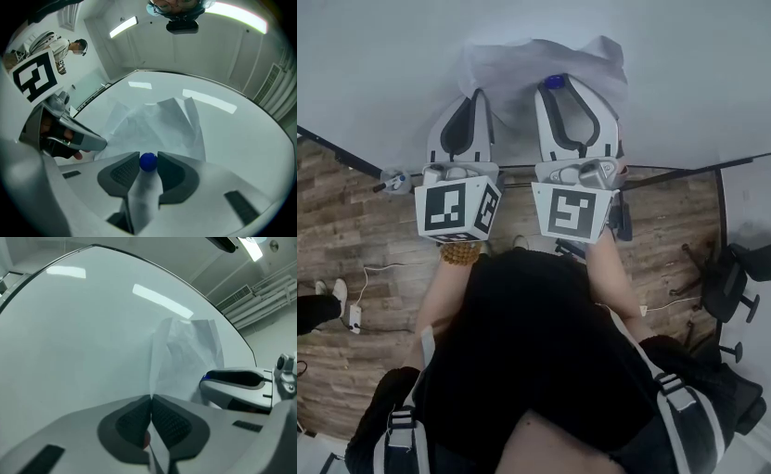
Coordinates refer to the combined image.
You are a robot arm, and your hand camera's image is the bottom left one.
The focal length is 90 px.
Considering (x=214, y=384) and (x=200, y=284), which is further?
(x=200, y=284)

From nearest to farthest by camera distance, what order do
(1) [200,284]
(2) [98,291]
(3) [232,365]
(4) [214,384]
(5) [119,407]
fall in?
(5) [119,407], (4) [214,384], (2) [98,291], (3) [232,365], (1) [200,284]

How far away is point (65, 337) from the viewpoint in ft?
0.305

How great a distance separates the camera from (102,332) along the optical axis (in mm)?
114

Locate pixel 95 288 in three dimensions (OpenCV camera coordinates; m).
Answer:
(-0.097, -0.119, 0.129)

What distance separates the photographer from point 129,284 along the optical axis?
16.4cm

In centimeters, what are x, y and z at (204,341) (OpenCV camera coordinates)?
(11.5, -2.9, 17.0)

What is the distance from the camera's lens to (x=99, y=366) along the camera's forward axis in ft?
0.332

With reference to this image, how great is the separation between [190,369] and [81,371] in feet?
0.522

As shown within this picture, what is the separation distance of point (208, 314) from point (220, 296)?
201.2 centimetres

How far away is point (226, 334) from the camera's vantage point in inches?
11.29

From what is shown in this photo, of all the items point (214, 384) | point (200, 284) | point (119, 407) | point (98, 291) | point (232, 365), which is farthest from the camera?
point (200, 284)

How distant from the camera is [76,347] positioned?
96 mm

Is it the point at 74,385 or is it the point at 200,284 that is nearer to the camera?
the point at 74,385

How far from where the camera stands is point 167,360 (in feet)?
0.464

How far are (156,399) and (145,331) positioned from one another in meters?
0.097

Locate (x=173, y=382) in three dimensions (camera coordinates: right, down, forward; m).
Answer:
(0.038, 0.042, 0.139)

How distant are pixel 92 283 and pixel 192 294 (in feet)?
1.033

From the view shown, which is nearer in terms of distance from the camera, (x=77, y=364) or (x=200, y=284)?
(x=77, y=364)

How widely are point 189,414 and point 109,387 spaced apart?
0.085 m

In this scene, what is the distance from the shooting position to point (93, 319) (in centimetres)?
11.4

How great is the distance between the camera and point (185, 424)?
0.058 metres

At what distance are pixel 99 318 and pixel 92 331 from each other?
24 millimetres
